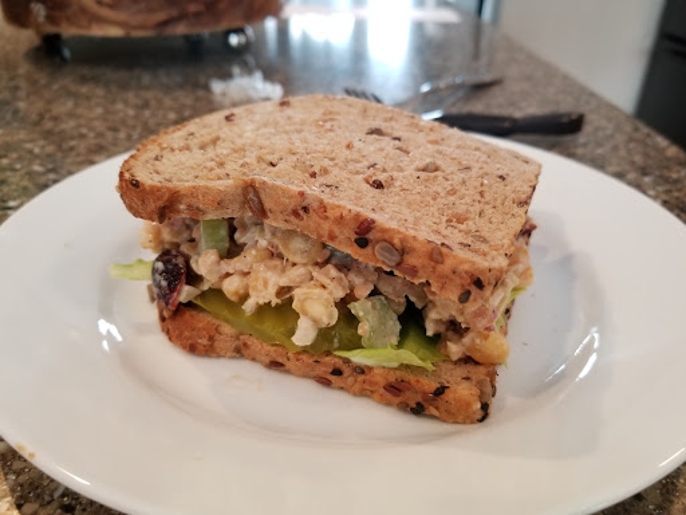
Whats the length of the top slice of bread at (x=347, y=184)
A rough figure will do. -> ~0.12 metres
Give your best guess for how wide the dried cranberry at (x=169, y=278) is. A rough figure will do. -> ~0.01 metres
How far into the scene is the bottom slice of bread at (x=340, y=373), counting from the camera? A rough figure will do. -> ~0.26 metres
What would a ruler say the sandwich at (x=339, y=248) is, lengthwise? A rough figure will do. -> ~0.12 metres
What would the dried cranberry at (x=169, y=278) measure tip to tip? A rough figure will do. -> ~0.02 metres
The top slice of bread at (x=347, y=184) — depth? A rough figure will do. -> ~0.27 metres
